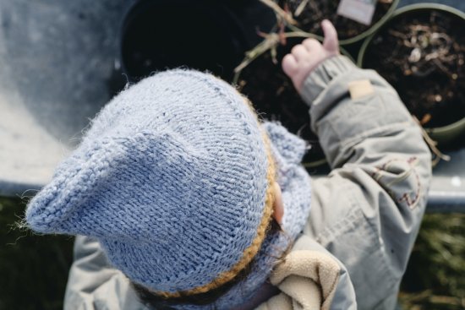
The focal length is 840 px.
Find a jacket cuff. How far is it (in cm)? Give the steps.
Location: (324, 76)
Edge pixels: (302, 96), (346, 57)
Apparent span = √((346 - 302)² + (96 - 57)²) = 59 px
True span ≈ 6.7 cm
Distance from the camera = focal length · true span / apparent span = 840 · 6.7 / 59 = 95.4 cm
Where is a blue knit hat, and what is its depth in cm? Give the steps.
Location: (178, 187)
Edge pixels: (49, 184), (308, 189)
Apparent span = √((308 - 49)² + (189 - 184)²) = 259 px
True span ≈ 22.4 cm
Distance from the camera = focal length · true span / apparent span = 840 · 22.4 / 259 = 72.6 cm
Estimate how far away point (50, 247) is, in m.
1.210
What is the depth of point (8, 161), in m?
0.890
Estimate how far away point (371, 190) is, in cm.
88.4
